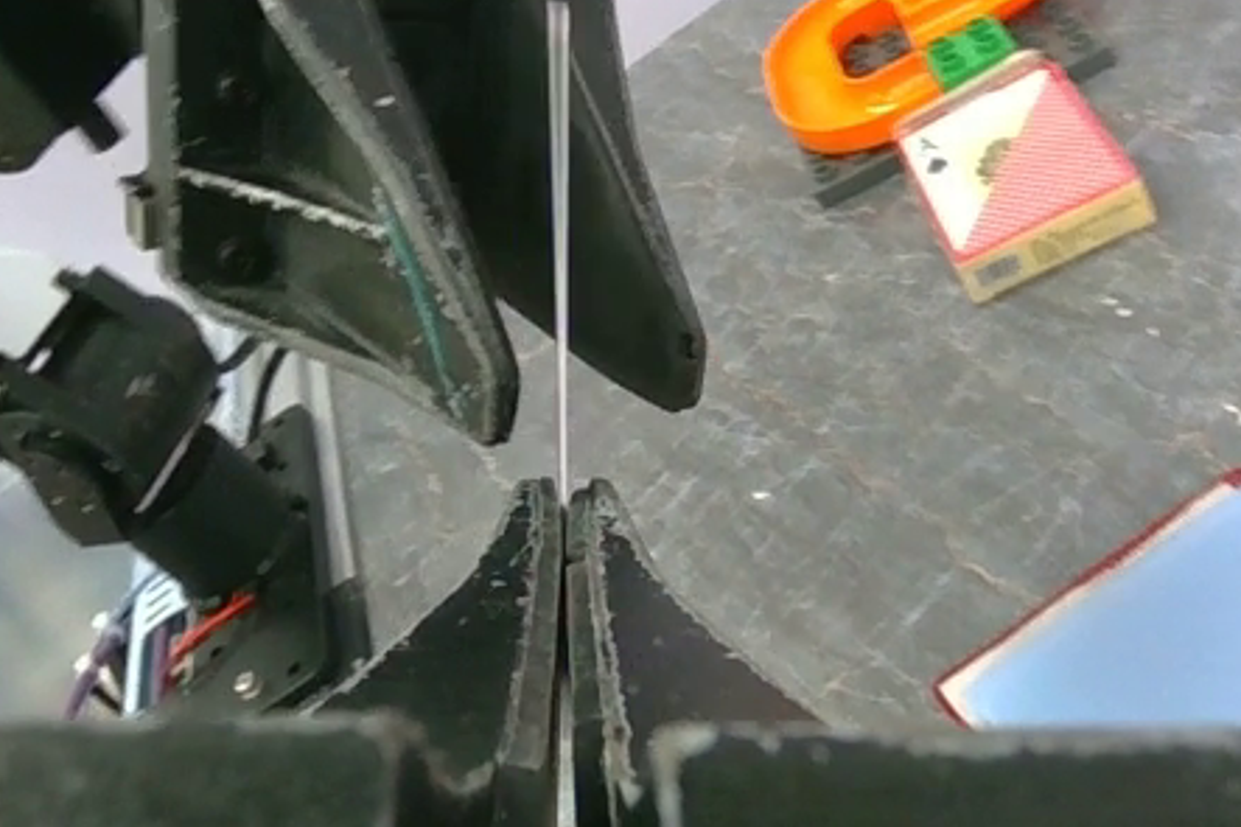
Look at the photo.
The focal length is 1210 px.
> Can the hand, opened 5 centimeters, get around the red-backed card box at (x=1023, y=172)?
no
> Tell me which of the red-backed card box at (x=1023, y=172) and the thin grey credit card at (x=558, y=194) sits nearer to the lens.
the thin grey credit card
